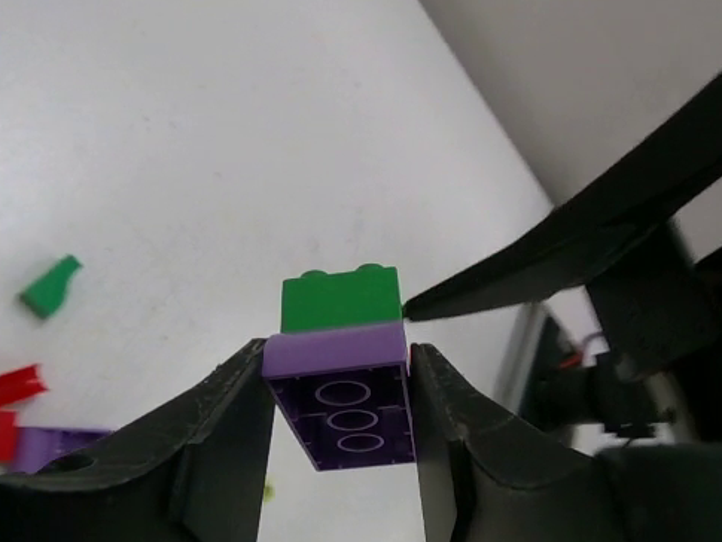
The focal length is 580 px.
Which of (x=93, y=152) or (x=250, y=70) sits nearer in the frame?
(x=93, y=152)

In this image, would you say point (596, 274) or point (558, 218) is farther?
point (596, 274)

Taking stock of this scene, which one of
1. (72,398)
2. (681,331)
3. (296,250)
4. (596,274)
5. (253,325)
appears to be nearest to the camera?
(681,331)

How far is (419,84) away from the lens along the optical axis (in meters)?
0.620

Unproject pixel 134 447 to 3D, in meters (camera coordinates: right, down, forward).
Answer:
(-0.032, 0.025, 0.080)

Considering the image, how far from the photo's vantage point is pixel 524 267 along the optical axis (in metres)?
0.182

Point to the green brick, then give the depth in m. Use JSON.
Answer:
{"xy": [341, 297], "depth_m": 0.152}

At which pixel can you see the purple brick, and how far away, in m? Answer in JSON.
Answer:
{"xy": [341, 416], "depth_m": 0.157}

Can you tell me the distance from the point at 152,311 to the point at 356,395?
9.90 inches

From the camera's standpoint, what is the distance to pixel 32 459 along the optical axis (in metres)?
0.280

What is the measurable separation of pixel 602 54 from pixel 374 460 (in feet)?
2.118

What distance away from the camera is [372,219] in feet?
1.711

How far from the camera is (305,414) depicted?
0.152m

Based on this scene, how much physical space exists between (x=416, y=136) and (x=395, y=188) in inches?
2.98

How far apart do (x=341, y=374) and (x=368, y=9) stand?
20.89 inches

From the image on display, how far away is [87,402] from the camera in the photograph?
0.320m

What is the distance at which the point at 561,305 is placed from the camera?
0.728 meters

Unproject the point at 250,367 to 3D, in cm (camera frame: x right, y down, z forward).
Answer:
(-2.3, 2.0, 12.2)

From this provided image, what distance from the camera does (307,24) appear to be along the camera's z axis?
0.515 m
